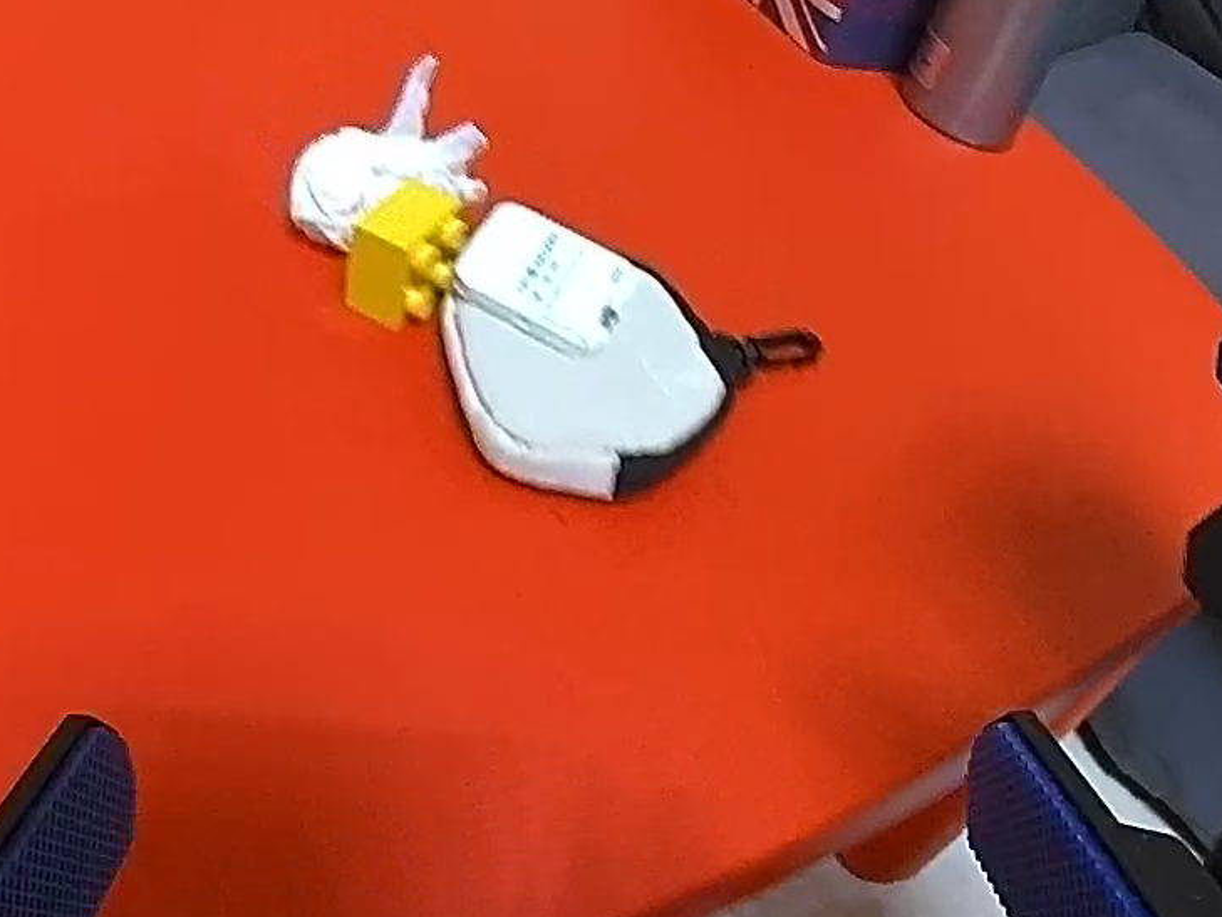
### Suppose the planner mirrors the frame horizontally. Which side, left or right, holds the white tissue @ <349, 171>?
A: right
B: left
A

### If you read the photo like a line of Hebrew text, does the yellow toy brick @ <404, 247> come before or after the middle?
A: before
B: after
B

